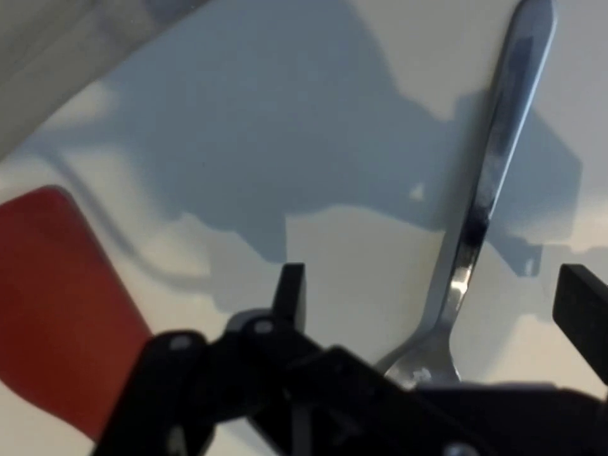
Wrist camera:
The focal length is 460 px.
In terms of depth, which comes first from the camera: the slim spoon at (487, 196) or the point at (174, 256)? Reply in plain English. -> The closer one is the slim spoon at (487, 196).
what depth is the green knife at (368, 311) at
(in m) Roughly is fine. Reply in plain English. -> I can't spot any green knife.
